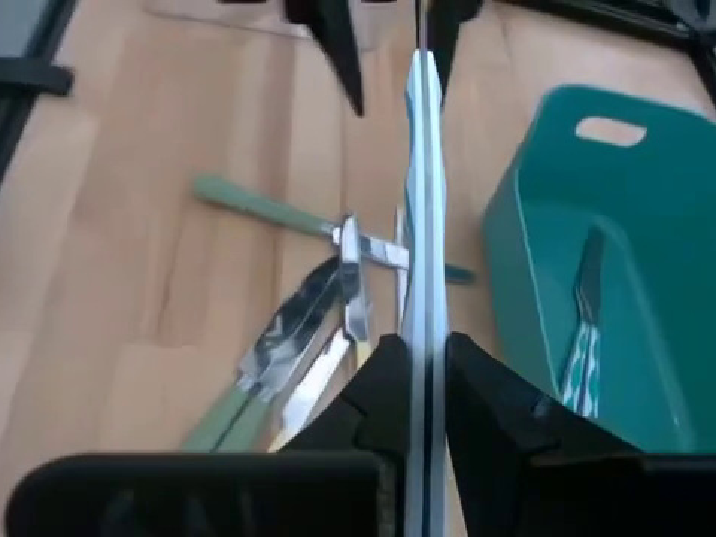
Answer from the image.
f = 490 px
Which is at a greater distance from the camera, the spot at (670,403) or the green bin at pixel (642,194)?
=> the green bin at pixel (642,194)
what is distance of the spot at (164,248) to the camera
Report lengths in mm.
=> about 321 millimetres
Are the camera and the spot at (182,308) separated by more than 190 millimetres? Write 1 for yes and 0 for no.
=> 1
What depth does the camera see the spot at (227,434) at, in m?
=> about 0.271 metres
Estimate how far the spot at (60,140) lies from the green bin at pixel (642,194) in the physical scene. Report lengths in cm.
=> about 45.9 centimetres
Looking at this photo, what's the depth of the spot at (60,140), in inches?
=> about 13.4 inches
